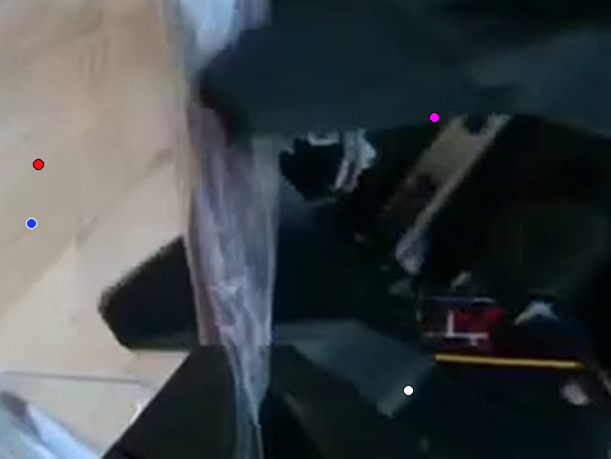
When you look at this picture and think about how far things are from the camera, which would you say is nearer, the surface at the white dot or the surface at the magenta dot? The surface at the magenta dot is closest.
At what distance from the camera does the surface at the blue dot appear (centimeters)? About 34.6 centimetres from the camera.
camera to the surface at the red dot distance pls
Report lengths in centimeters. I'd estimate 35.1 centimetres.
